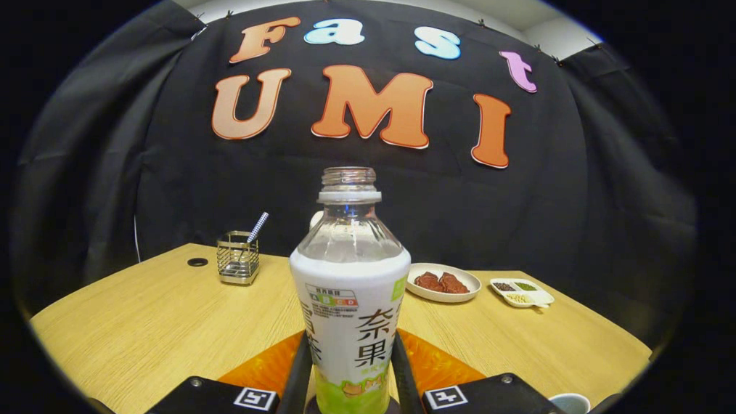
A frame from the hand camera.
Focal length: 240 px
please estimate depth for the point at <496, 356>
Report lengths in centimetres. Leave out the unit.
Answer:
24.8
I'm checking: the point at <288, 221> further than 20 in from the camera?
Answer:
Yes
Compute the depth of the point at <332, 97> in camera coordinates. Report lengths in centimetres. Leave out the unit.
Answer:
68.8
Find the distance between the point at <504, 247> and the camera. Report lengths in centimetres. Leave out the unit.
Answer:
77.5
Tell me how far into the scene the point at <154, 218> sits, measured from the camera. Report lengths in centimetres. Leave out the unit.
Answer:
63.5
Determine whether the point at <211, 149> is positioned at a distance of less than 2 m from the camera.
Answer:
Yes
